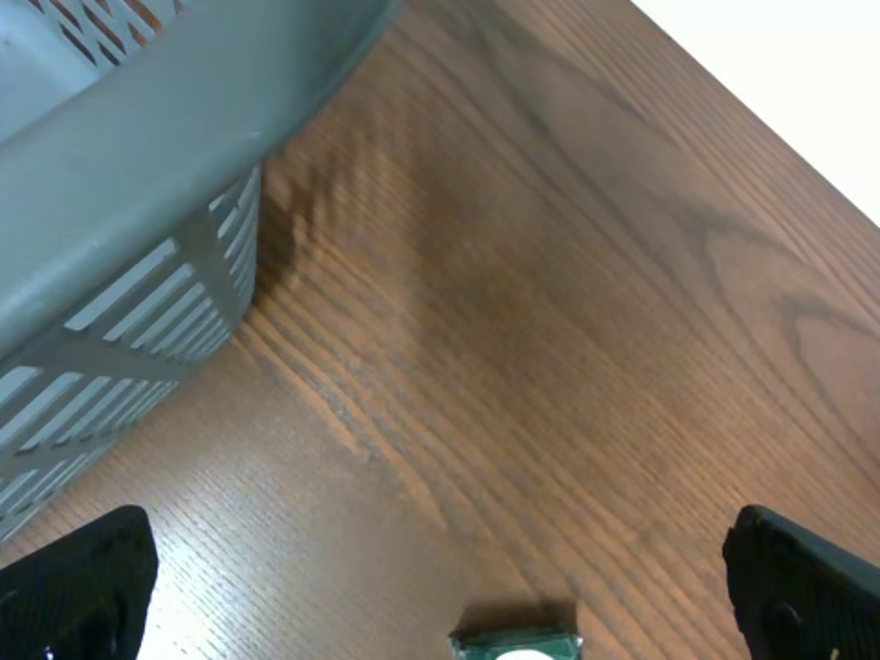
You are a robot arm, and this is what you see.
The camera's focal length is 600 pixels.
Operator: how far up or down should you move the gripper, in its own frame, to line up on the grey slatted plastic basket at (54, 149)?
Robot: up: 5.9cm
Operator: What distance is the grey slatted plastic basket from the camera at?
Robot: 8.1cm
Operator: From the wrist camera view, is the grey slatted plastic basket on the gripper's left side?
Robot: yes
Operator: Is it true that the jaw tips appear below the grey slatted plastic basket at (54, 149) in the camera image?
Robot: yes
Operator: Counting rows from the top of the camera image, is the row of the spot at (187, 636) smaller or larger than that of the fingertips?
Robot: larger
